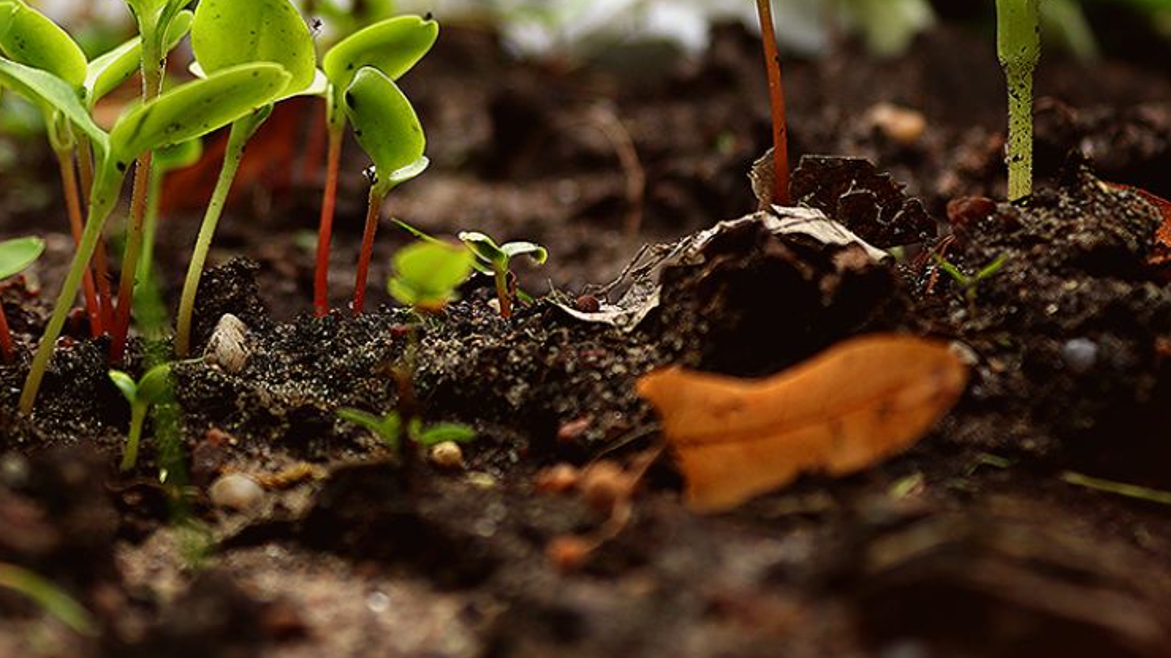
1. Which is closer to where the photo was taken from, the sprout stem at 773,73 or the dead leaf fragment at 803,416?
dead leaf fragment
